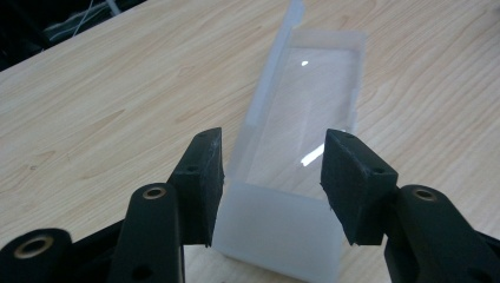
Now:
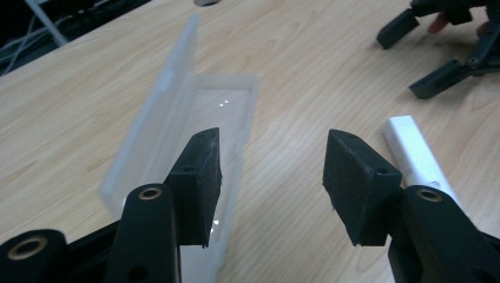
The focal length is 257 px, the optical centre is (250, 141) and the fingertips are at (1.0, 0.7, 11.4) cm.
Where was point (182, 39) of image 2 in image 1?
out of view
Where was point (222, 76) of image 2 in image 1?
[321, 33]
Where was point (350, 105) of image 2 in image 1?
[480, 72]
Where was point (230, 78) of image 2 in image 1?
[330, 36]
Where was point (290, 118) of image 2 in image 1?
[404, 83]
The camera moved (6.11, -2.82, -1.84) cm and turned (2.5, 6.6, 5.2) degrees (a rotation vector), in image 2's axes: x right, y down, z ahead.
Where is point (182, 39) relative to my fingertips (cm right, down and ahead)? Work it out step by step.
Same point in image 1: out of view, so can't triangulate
Estimated depth ≈ 20.0 cm
Right of the camera = (x − centre x) × depth ÷ focal length = (182 − 250) × 20.0 ÷ 257 = -5.3 cm
Down from the camera = (y − centre y) × depth ÷ focal length = (39 − 141) × 20.0 ÷ 257 = -7.9 cm
From the fingertips = (right, down, depth) − fingertips = (-5.3, -7.9, 20.0) − (1.0, 0.7, 11.4) = (-6.3, -8.6, 8.6) cm
Between the fingers? no
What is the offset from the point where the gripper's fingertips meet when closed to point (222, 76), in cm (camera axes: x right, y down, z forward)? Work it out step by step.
Same point in image 1: (321, 33)
Lens distortion: small
Corrected for the turn = (321, 33) rotated by (-2.5, -6.6, -5.2) degrees = (280, 44)
Shift in x = 280 − 222 = 58 px
Pixels from centre = 280 − 250 = 30 px
Depth = (focal length × move right − pixels from centre × move ahead) ÷ shift = (257 × 6.11 − 30 × (-1.84)) ÷ 58 = (1570.27 − (-55.2)) ÷ 58 = 1625.47 ÷ 58 = 28.0 cm
Right of the camera = (x − centre x) × depth ÷ focal length = (222 − 250) × 28.0 ÷ 257 = -3.1 cm
Down from the camera = (y − centre y) × depth ÷ focal length = (76 − 141) × 28.0 ÷ 257 = -7.1 cm
From the fingertips = (right, down, depth) − fingertips = (-3.1, -7.1, 28.0) − (1.0, 0.7, 11.4) = (-4.1, -7.8, 16.6) cm
Between the fingers? no
